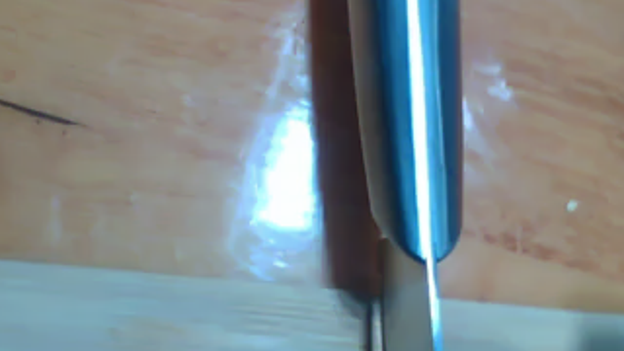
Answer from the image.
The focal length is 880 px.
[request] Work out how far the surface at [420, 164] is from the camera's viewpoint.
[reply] It's about 0.18m away.
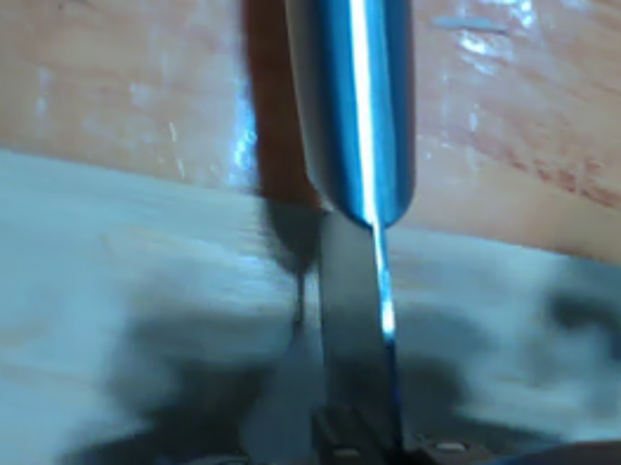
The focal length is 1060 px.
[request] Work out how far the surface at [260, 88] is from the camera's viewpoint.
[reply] It's about 0.31m away.
